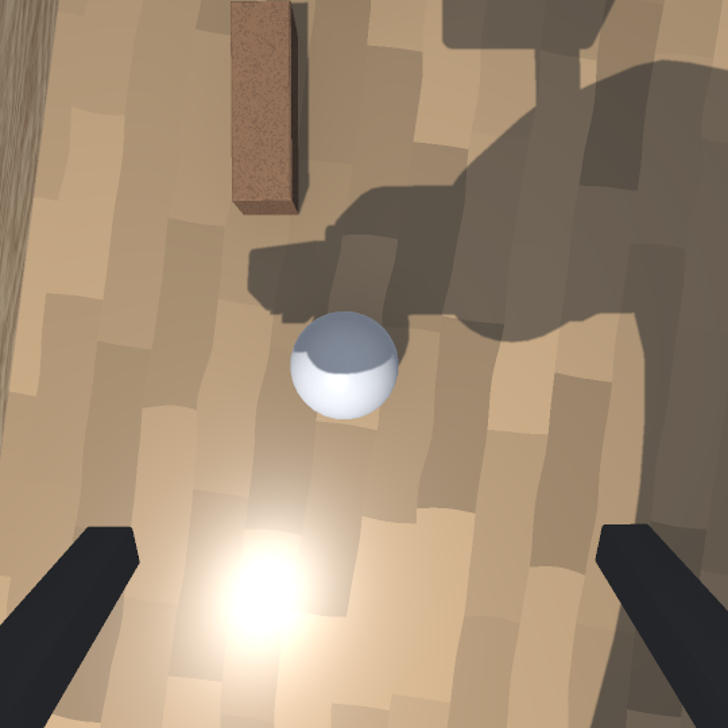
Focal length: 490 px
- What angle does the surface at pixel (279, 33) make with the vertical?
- 90 deg
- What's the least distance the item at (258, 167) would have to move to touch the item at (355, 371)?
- 5 cm
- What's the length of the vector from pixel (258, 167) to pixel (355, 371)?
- 9 cm
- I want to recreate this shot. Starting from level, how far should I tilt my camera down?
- 90 deg
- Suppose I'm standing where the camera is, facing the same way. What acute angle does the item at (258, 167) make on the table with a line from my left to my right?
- 90 deg
